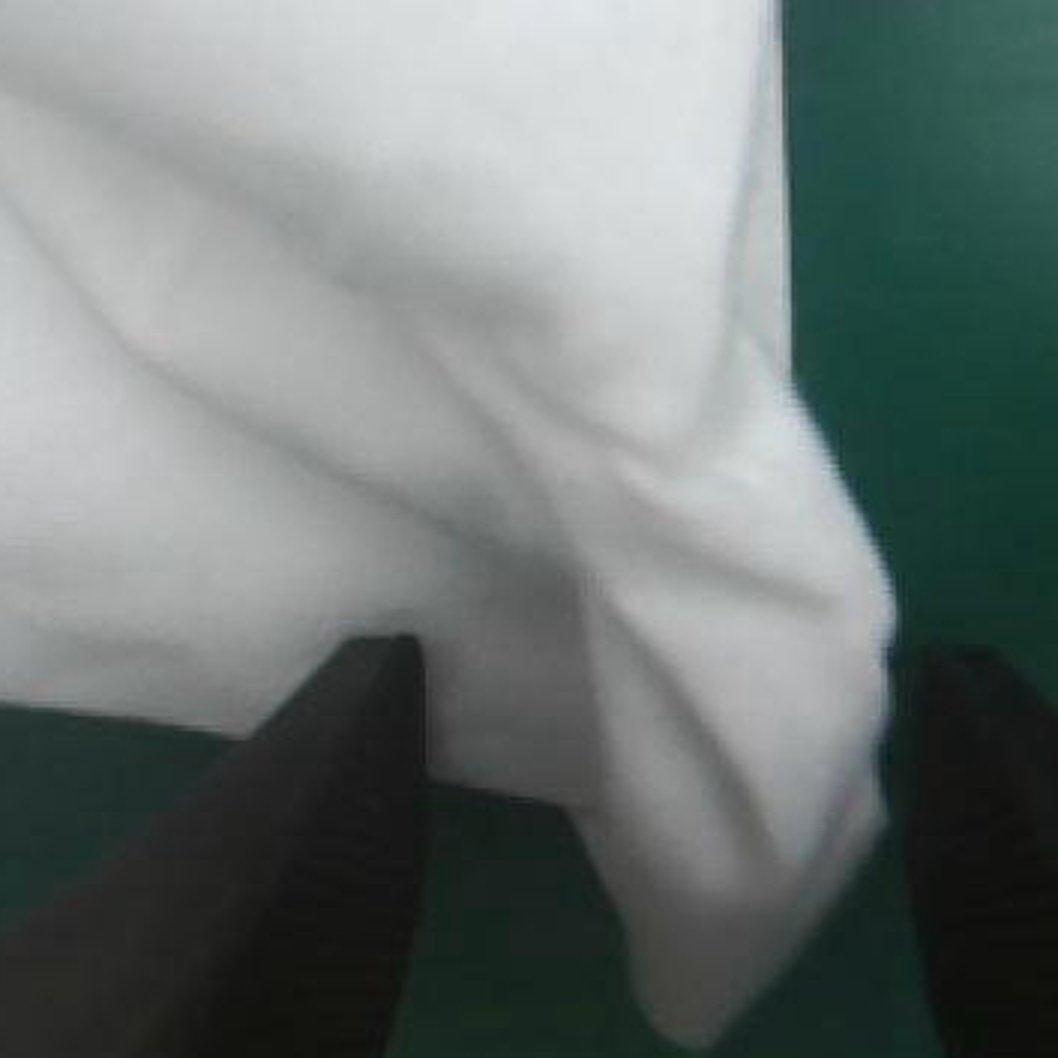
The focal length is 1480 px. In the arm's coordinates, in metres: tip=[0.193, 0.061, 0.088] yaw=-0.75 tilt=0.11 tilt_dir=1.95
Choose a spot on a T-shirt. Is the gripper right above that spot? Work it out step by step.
T-shirt: at (729, 849)
Going straight down, the gripper lands at: (666, 748)
Error right in the image ≈ 0.006 m
Error up in the image ≈ -0.002 m
Image right, in the arm's axes = (cos(yaw), sin(yaw)) = (cos(-0.75), sin(-0.75)) = (0.732, -0.682)
Image up, in the arm's axes = (-sin(yaw), cos(yaw)) = (0.682, 0.732)
Move = error right × image right + error up × image up = 0.006 × (0.732, -0.682) + (-0.002) × (0.682, 0.732) = (0.003, -0.006) m
Target = tip + move = (0.193, 0.061) + (0.003, -0.006) = (0.196, 0.055) m
Length of the move = √(0.003² + (-0.006)²) = 0.007 m
Lined up (within 0.02 m)? 0.007 < 0.02, so yes
